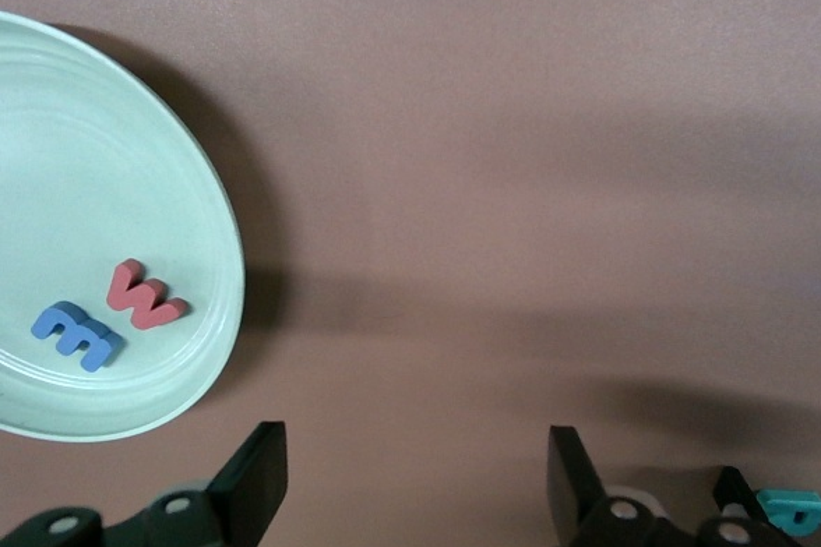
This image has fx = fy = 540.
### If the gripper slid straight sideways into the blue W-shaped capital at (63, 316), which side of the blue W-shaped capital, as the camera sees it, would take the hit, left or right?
right

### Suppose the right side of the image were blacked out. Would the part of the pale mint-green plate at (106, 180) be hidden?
no

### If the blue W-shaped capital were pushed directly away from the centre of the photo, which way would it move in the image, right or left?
left

